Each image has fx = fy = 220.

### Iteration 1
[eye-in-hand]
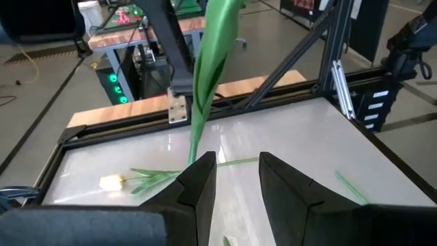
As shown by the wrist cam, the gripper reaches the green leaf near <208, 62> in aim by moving up.
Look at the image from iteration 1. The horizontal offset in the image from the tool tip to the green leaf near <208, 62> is 1.5 cm left.

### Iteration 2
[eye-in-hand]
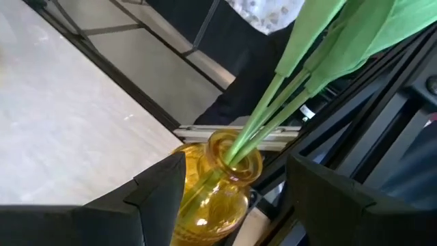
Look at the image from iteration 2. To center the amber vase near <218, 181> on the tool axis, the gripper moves 1.1 cm left and 1.1 cm down.
